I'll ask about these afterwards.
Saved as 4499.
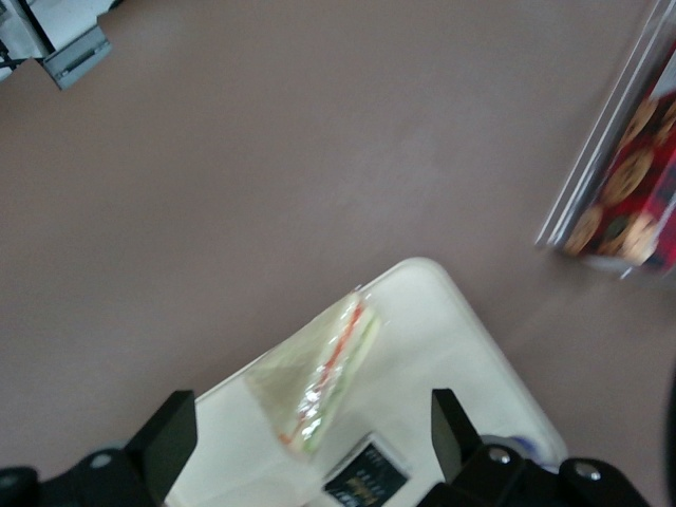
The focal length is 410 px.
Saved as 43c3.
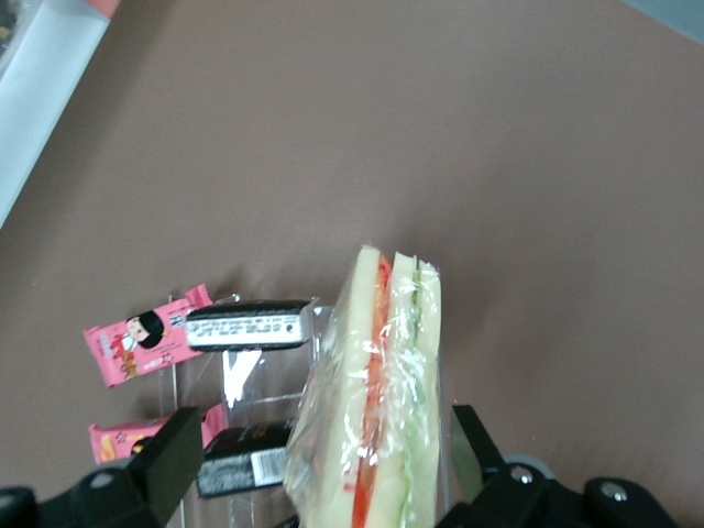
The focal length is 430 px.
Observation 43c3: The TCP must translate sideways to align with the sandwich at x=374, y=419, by 0.017 meters right.
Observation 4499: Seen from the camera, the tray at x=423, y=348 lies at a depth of 0.414 meters.
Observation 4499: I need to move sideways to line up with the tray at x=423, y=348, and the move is 0.090 meters right.
